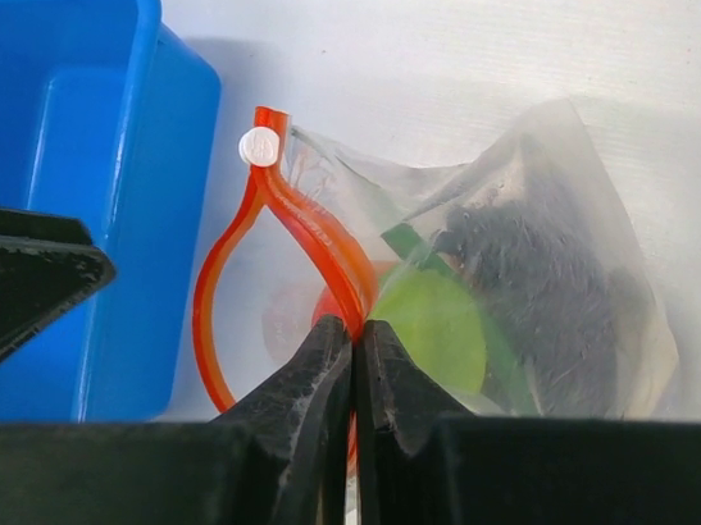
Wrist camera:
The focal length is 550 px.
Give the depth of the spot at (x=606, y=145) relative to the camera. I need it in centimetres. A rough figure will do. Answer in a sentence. Along the camera's viewing axis, the spot at (x=606, y=145) is 37 centimetres out.
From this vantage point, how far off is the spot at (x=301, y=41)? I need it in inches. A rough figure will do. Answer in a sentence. The estimated depth of the spot at (x=301, y=41) from the camera is 19 inches.
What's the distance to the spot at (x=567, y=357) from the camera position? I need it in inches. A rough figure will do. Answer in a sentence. In this image, the depth of the spot at (x=567, y=357) is roughly 14 inches.
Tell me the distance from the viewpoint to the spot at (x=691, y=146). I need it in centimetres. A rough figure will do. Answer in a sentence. Relative to the camera, the spot at (x=691, y=146) sits at a depth of 35 centimetres.
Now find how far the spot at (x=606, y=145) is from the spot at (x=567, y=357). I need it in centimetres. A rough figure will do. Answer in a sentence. The distance separating the spot at (x=567, y=357) and the spot at (x=606, y=145) is roughly 15 centimetres.
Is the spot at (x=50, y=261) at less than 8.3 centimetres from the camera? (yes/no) No.
